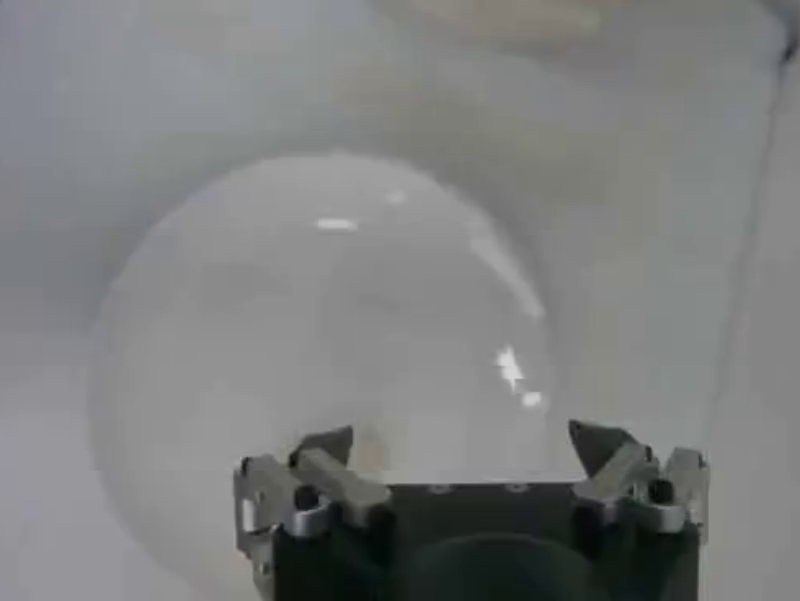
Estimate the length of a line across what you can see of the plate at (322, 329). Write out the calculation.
Physical span ≈ 29.7 cm
Edge pixels: (96, 420), (534, 284)
Span in pixels = sqrt((534 - 96)^2 + (420 - 284)^2) = 459 px
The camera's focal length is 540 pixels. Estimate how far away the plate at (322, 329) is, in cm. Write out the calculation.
Distance = focal length * physical span / span in pixels = 540 * 29.7 / 459 = 34.9 cm
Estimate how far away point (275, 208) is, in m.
0.35
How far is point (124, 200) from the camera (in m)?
0.34
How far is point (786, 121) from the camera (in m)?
0.48
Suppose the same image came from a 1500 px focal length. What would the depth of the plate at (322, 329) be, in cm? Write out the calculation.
Distance = focal length * physical span / span in pixels = 1500 * 29.7 / 459 = 97.1 cm
